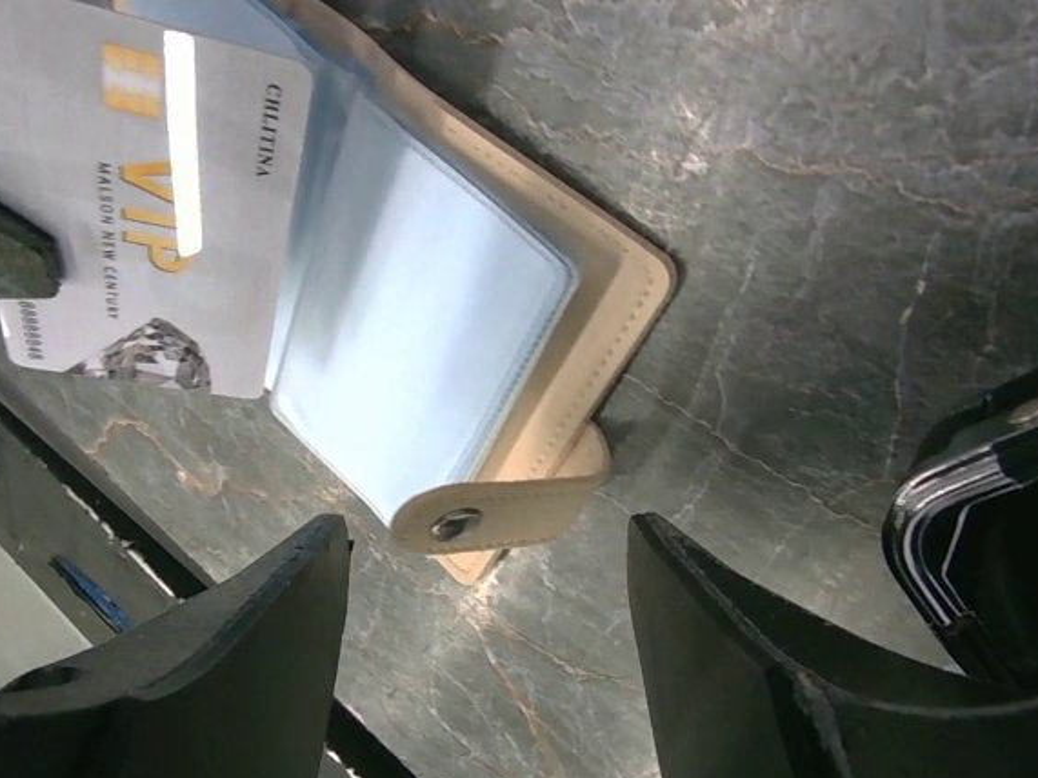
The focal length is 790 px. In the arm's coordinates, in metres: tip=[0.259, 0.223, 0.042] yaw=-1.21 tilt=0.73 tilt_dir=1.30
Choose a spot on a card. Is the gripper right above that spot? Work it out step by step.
Card: at (131, 122)
Spot straight below the gripper: (488, 529)
Error right in the picture: about -0.058 m
Error up in the picture: about 0.071 m
Picture right, in the arm's axes = (cos(yaw), sin(yaw)) = (cos(-1.21), sin(-1.21)) = (0.353, -0.936)
Picture up, in the arm's axes = (-sin(yaw), cos(yaw)) = (0.936, 0.353)
Move = error right * picture right + error up * picture up = -0.058 * (0.353, -0.936) + 0.071 * (0.936, 0.353) = (0.046, 0.079) m
New position = tip + move = (0.259, 0.223) + (0.046, 0.079) = (0.305, 0.302) m
Distance to move = sqrt(0.046^2 + 0.079^2) = 0.091 m
Lined up (within 0.02 m)? 0.091 >= 0.02, so no
